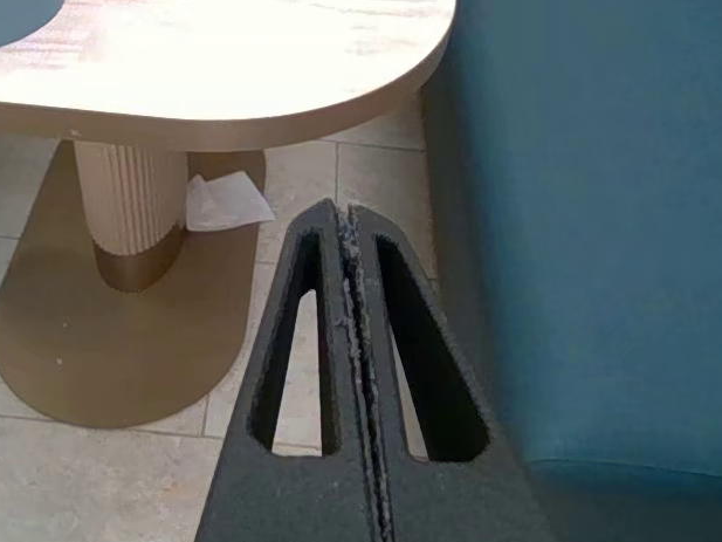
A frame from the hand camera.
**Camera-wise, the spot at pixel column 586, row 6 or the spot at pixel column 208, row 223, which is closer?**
spot at pixel column 586, row 6

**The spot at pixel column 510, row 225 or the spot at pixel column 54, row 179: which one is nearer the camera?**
spot at pixel column 510, row 225

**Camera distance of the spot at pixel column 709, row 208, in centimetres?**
80.3

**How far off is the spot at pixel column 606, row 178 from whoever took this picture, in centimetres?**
81.3

